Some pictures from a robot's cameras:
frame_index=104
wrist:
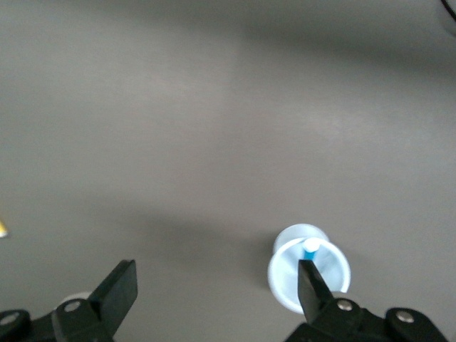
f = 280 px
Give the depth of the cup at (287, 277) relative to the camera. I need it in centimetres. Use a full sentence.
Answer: The picture puts the cup at (287, 277) at a depth of 37.6 cm.
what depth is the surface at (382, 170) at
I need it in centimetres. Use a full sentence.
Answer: Measured from the camera, the surface at (382, 170) is 39.5 cm away.
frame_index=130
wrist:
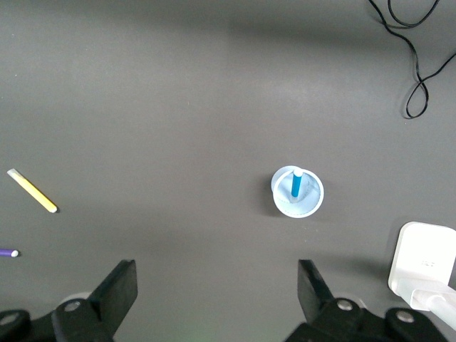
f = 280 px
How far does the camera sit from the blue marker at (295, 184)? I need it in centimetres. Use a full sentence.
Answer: From where the picture was taken, the blue marker at (295, 184) is about 50.8 cm away.
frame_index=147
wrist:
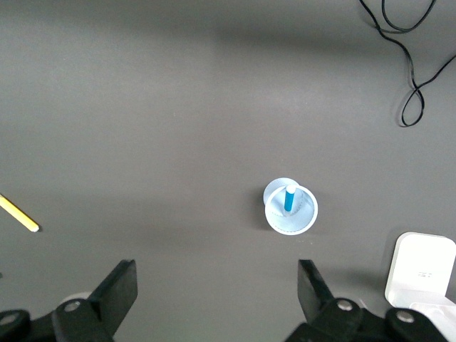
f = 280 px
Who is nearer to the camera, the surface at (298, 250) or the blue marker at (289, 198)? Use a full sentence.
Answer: Looking at the surface at (298, 250) and the blue marker at (289, 198), what sits nearer the lens is the blue marker at (289, 198).
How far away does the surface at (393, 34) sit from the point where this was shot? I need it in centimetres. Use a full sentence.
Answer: The range from the camera to the surface at (393, 34) is 52.1 cm.
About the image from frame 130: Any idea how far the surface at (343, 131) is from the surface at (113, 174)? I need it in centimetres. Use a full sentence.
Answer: The surface at (113, 174) lies at a distance from the surface at (343, 131) of about 50.3 cm.
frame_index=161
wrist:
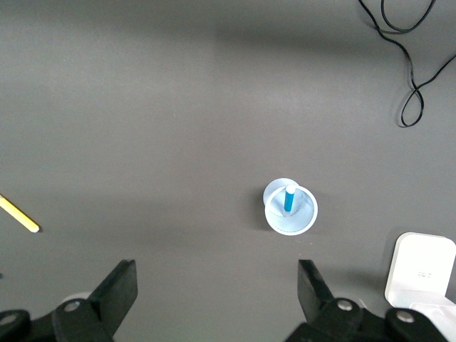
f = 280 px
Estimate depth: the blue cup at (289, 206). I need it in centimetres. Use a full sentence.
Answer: The blue cup at (289, 206) is at a depth of 51.4 cm.
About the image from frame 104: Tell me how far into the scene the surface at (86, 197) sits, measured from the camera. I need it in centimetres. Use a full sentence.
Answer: The depth at the surface at (86, 197) is 46.9 cm.
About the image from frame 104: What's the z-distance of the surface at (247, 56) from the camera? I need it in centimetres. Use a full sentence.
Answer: Along the camera's viewing axis, the surface at (247, 56) is 42.0 cm out.
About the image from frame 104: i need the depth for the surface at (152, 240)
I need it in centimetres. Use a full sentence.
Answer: The estimated depth of the surface at (152, 240) from the camera is 45.2 cm.
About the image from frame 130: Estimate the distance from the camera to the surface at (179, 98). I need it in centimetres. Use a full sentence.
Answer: The surface at (179, 98) sits 58.0 cm from the camera.
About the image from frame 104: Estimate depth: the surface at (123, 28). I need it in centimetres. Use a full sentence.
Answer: Seen from the camera, the surface at (123, 28) lies at a depth of 44.9 cm.
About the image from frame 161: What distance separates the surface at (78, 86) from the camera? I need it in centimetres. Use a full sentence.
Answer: The distance between the lens and the surface at (78, 86) is 54.7 cm.
